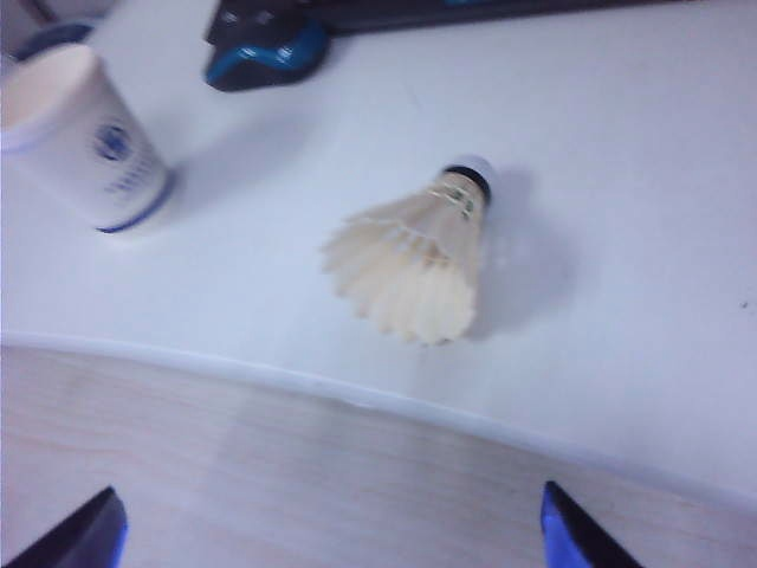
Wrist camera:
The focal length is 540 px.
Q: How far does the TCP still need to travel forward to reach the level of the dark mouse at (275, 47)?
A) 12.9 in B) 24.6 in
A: A
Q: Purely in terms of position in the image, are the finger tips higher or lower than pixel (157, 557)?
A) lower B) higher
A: B
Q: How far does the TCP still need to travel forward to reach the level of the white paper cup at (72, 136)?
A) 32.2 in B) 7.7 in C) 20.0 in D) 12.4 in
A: B
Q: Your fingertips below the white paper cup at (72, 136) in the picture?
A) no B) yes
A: B
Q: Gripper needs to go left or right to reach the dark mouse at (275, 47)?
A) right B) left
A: B
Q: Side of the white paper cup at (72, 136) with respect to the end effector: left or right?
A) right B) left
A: B
